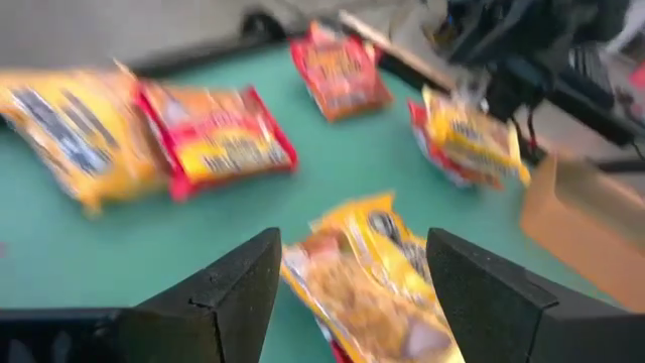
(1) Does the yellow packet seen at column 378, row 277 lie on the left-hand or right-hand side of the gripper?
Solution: right
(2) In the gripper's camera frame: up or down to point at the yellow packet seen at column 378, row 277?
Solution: down
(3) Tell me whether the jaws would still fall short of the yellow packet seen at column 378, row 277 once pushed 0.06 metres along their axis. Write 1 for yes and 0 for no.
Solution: 1
